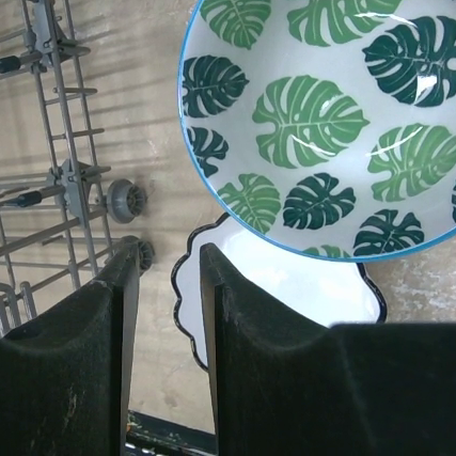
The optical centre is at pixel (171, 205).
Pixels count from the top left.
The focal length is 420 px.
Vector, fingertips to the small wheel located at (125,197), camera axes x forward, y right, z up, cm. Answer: (17.7, -3.5, 2.2)
